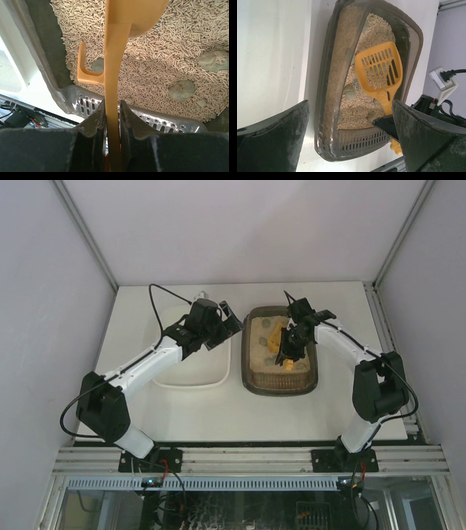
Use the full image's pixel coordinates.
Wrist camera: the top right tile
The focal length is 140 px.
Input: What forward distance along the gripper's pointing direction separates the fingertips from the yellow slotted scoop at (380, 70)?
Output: 14.3 centimeters
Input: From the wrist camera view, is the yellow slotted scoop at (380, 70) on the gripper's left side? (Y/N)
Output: N
